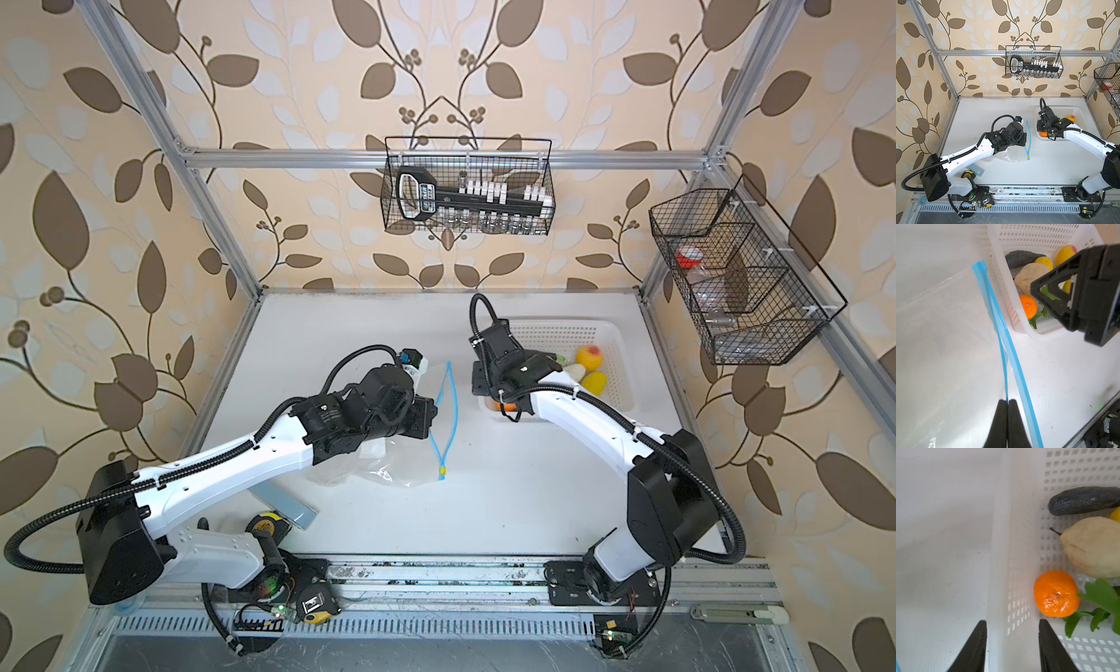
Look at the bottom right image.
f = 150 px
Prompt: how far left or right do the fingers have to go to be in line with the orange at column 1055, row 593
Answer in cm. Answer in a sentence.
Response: That's 5.4 cm right.

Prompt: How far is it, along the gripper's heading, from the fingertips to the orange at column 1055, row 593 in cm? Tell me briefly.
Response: Roughly 7.5 cm.

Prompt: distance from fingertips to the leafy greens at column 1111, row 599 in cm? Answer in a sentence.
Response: The gap is 9.9 cm.

